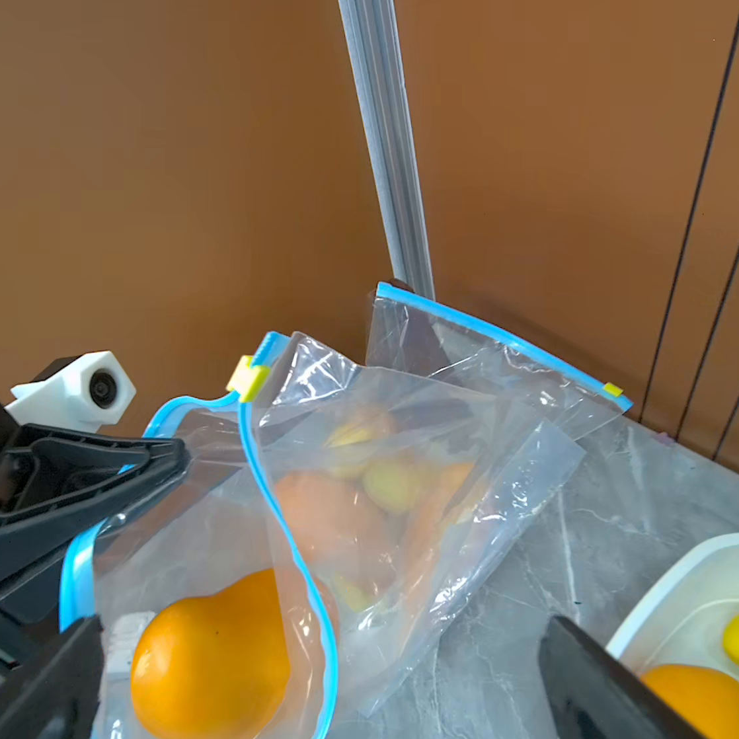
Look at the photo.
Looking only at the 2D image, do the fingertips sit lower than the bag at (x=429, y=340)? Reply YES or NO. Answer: YES
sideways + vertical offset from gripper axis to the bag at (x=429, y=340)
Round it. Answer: Right 11 centimetres and down 8 centimetres
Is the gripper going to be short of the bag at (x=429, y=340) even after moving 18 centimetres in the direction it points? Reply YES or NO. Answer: YES
